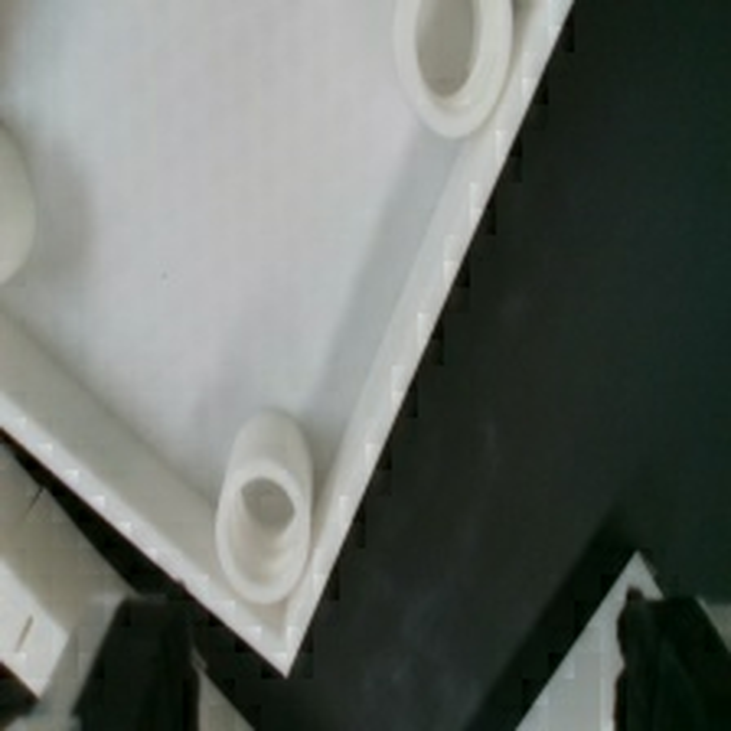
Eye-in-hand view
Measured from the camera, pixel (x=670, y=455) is 22.3 cm away.
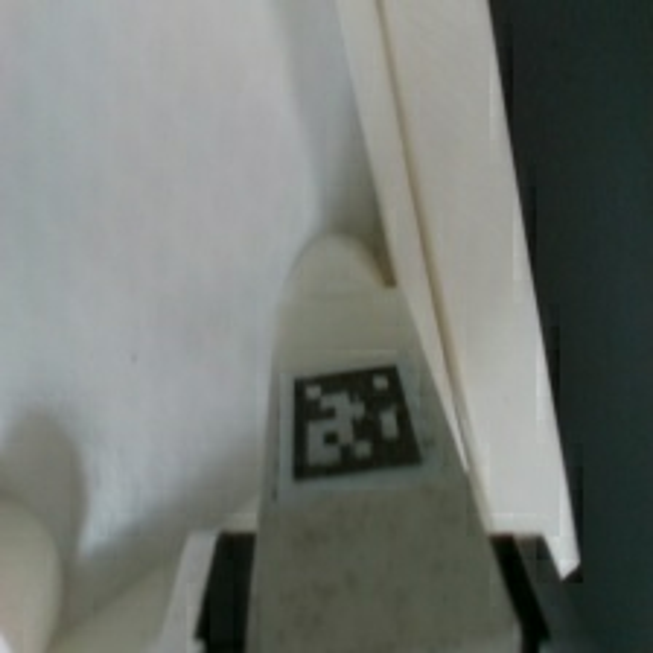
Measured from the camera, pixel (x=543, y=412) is 12.2 cm away.
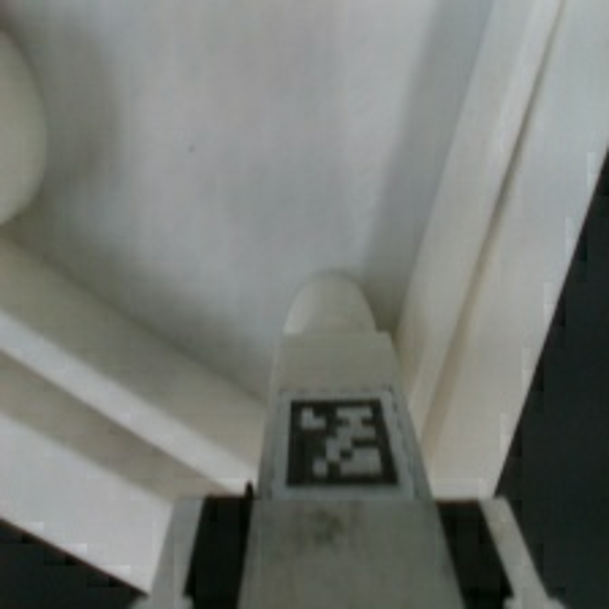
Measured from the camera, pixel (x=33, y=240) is 13.8 cm away.
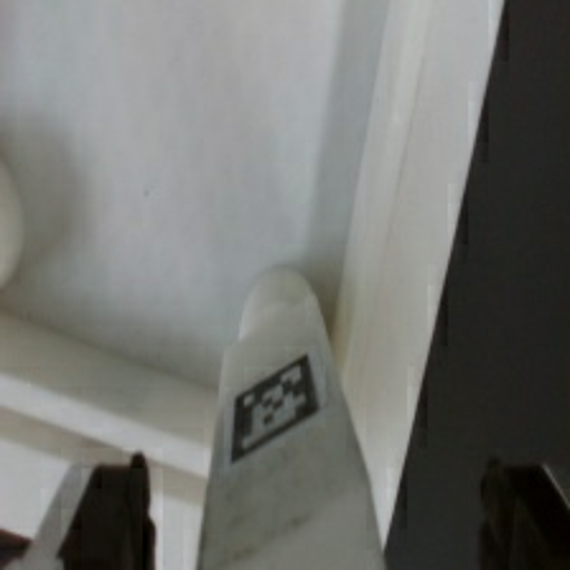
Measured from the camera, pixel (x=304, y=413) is 9.0 cm away.
